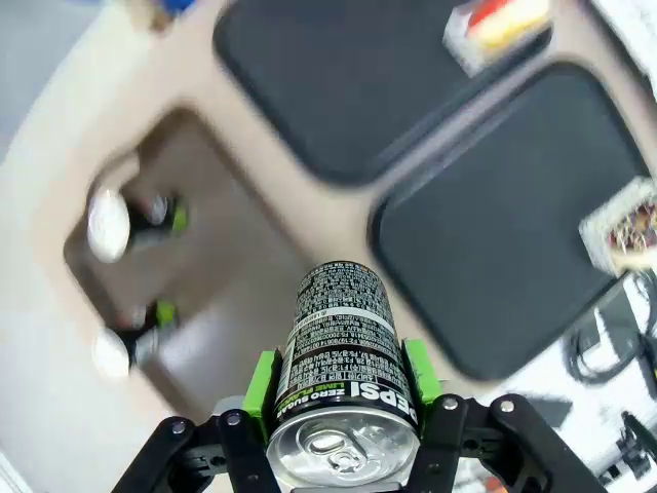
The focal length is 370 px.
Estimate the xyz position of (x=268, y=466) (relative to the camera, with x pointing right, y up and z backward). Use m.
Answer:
(-0.015, -0.052, -0.079)

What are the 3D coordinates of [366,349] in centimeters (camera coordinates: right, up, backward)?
(1.3, -3.2, -11.9)

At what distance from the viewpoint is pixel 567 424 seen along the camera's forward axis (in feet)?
1.844

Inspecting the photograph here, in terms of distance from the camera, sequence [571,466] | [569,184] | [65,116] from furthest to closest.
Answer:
1. [65,116]
2. [569,184]
3. [571,466]

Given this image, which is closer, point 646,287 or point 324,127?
point 324,127

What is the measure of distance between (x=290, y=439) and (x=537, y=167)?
0.381m

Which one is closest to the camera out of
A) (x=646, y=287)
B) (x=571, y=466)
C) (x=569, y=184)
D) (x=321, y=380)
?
(x=571, y=466)

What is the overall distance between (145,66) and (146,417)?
496 millimetres

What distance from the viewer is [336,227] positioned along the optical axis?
0.396 m

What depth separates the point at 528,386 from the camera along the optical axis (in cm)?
55.8

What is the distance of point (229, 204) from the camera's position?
0.404m

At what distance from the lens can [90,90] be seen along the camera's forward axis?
15.61 inches

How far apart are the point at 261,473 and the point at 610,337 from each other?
2.253 ft

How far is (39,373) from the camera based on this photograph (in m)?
0.515

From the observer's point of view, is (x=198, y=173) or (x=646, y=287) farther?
(x=646, y=287)

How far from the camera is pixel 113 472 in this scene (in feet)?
1.769

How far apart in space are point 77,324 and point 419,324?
0.486 metres

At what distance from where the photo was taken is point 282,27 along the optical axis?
356mm

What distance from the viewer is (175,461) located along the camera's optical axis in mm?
85

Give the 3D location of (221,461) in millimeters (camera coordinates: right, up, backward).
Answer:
(-32, -63, -96)

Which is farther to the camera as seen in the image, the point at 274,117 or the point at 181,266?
the point at 181,266

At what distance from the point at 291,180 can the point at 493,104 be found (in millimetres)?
234

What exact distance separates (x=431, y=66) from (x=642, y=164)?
11.42 inches
